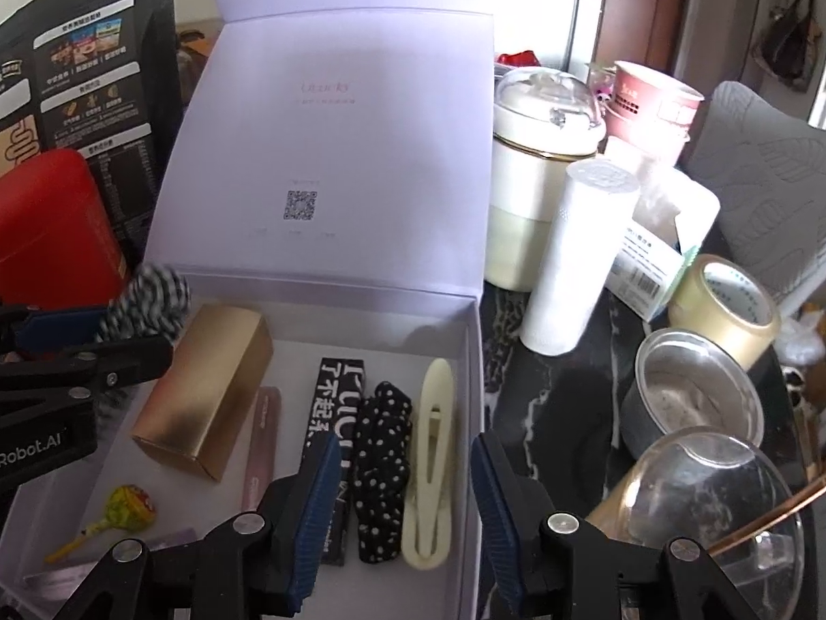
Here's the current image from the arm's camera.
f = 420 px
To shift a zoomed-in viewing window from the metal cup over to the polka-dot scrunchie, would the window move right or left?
left
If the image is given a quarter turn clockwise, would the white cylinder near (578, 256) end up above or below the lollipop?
below
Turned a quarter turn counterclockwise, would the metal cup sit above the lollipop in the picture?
yes
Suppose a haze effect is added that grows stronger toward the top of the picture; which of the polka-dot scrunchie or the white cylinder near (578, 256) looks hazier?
the white cylinder
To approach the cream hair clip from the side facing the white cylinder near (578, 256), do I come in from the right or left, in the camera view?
right
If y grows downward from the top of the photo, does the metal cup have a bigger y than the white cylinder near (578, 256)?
yes
